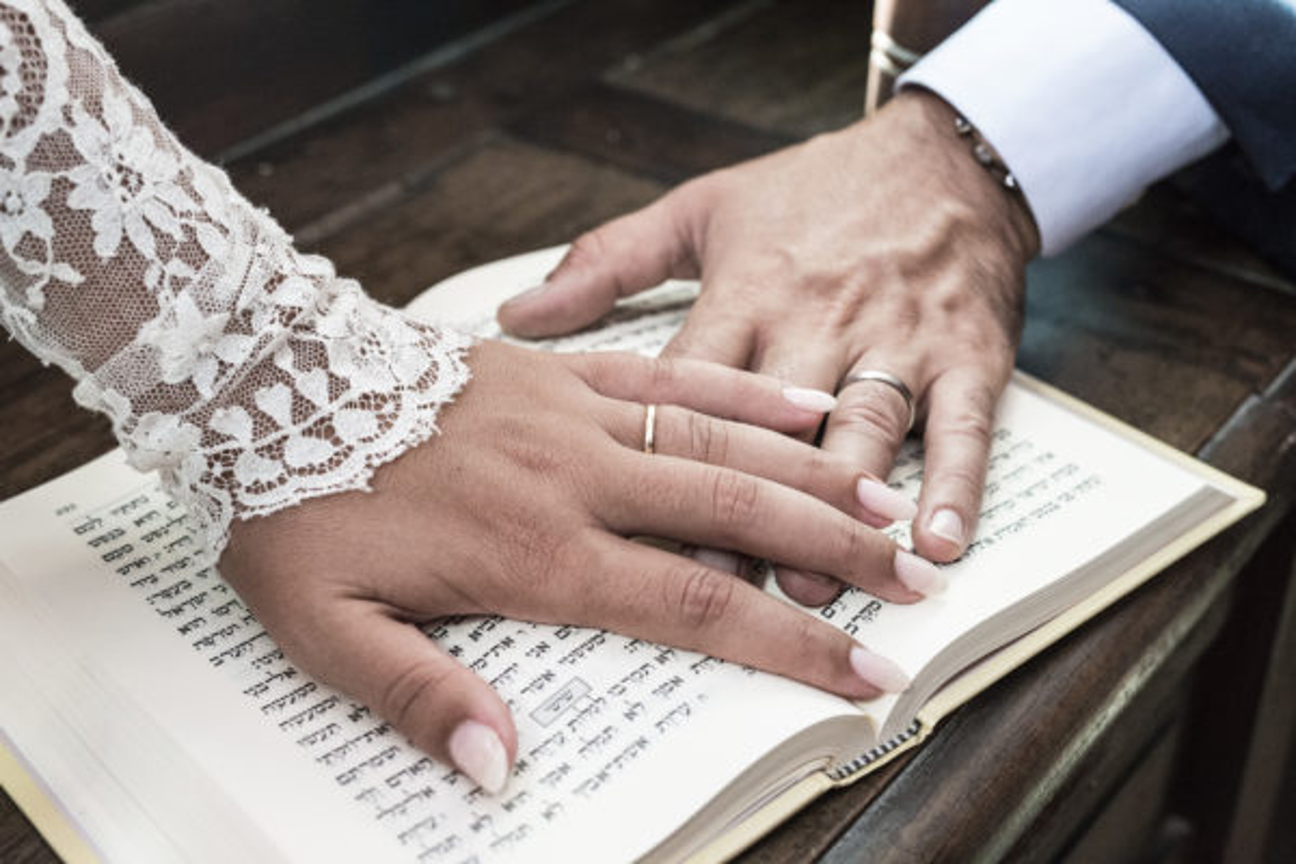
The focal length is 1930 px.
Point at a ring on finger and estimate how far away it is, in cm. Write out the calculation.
Position in the image: (888, 383)
Endpoints: (852, 372), (916, 407)
Apparent span = √((916 - 852)² + (407 - 372)²) = 73 px
Real span ≈ 2.1 cm
Depth = focal length × real span / apparent span = 1930 × 2.1 / 73 = 55.5 cm
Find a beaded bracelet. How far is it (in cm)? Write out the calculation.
Position in the image: (986, 154)
Endpoints: (955, 115), (1016, 191)
Apparent span = √((1016 - 955)² + (191 - 115)²) = 97 px
Real span ≈ 3.1 cm
Depth = focal length × real span / apparent span = 1930 × 3.1 / 97 = 61.7 cm
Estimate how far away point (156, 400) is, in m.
0.470
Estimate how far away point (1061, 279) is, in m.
0.656
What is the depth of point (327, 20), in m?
0.770
